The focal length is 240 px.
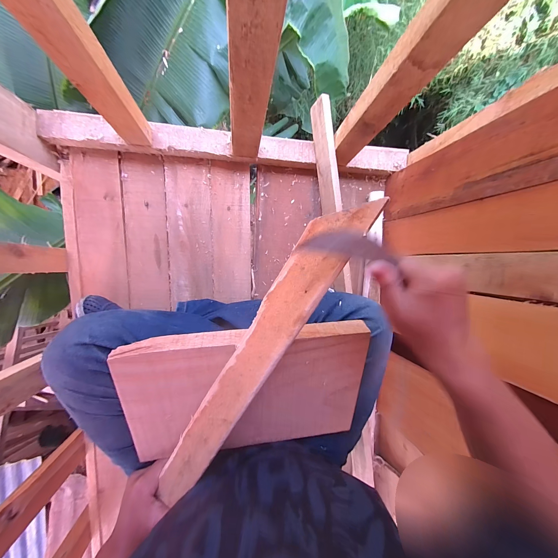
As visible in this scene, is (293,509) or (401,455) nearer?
(293,509)

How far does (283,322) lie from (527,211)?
34.8cm

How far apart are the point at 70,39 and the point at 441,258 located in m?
0.58

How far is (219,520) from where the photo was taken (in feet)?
0.78

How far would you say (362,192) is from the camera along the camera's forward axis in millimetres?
582

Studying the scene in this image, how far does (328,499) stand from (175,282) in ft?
1.50

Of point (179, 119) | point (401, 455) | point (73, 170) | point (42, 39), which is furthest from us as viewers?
point (179, 119)

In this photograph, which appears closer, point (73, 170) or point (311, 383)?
point (311, 383)

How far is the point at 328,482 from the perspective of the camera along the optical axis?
28.6cm

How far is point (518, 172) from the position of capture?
309mm

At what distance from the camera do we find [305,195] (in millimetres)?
558

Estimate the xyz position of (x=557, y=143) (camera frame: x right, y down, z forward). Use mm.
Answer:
(320, -156, 272)

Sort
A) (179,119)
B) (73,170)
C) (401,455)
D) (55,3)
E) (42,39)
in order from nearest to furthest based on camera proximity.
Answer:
(55,3) < (42,39) < (73,170) < (401,455) < (179,119)

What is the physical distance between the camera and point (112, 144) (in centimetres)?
45.1

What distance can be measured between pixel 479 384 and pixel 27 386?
62.0 cm

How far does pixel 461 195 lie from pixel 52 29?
1.812ft

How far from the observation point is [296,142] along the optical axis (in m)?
0.51

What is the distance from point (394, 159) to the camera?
21.80 inches

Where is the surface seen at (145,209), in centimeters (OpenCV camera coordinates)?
(-28.4, -14.7, 50.2)

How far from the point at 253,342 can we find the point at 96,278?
1.422ft

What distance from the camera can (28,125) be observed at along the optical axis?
0.41 meters

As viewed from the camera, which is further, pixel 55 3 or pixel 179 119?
pixel 179 119

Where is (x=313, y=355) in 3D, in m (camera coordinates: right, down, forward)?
(0.046, 0.103, 0.318)
